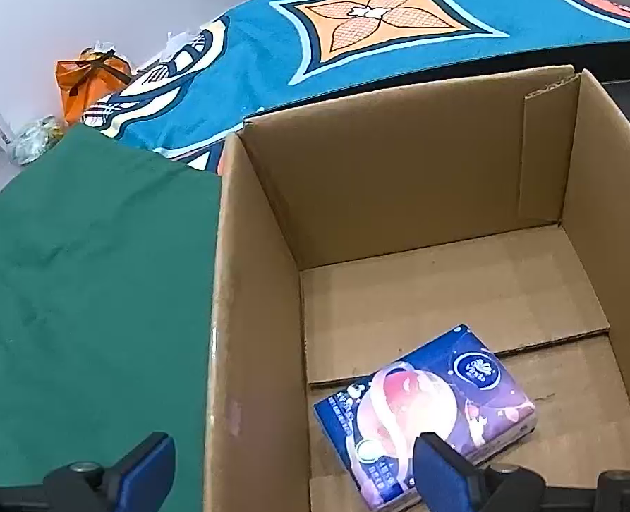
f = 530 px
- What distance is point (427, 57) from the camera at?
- Looking through the camera, point (427, 57) is about 39.2 cm away.
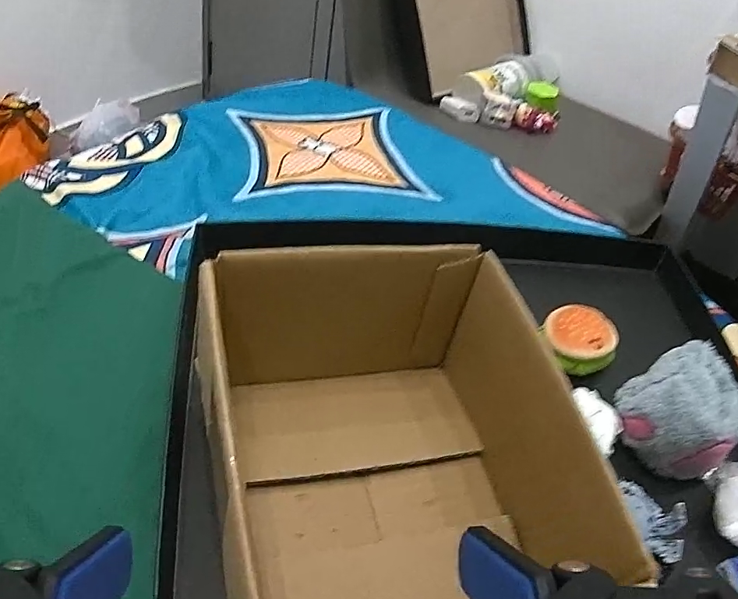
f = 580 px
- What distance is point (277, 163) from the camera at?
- Looking through the camera, point (277, 163) is about 54.6 cm away.
